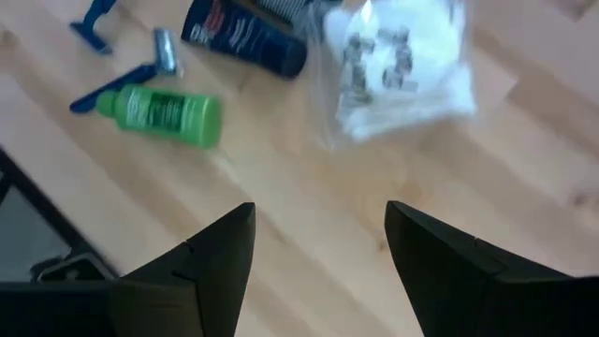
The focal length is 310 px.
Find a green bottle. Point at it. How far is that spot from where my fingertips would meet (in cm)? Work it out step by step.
Where the fingertips would meet: pixel (328, 219), depth ≈ 10.9 cm
Green bottle: pixel (178, 116), depth ≈ 21.5 cm
Ahead = object depth − fingertip depth = 21.5 − 10.9 = 10.6 cm
Right of the fingertips ≈ -9.5 cm
Down from the fingertips ≈ -5.4 cm
Straight-line distance = √(ahead² + right² + down²) = √(10.6² + (-9.5)² + (-5.4)²) = 15.2 cm
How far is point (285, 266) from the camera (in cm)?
23.1
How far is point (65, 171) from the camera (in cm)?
27.8
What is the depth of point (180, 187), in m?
0.25
